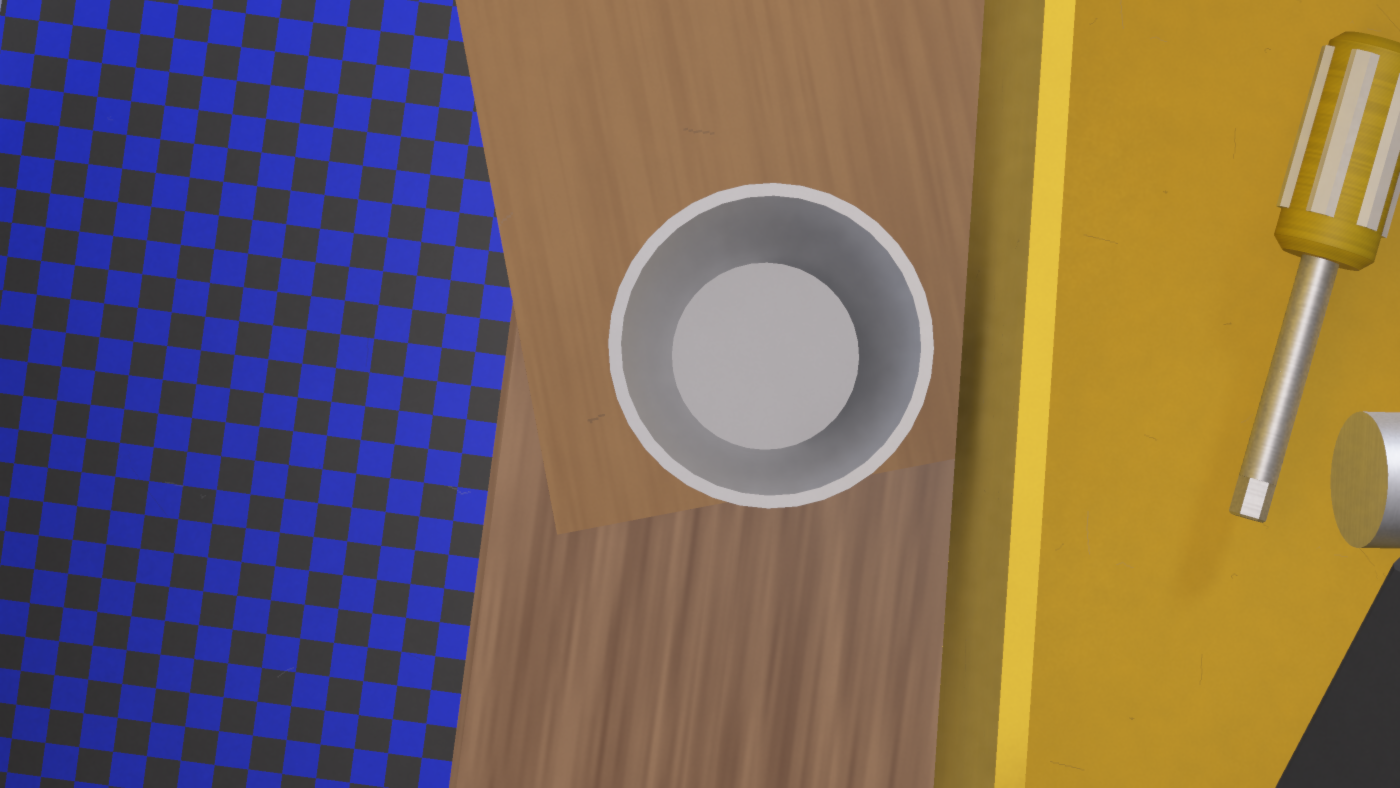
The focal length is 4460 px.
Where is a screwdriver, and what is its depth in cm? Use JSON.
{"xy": [1325, 228], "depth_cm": 112.0}
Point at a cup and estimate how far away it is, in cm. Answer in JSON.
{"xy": [771, 345], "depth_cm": 114.5}
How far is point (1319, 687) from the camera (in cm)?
114.5
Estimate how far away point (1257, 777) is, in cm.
114.4
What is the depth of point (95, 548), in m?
1.923
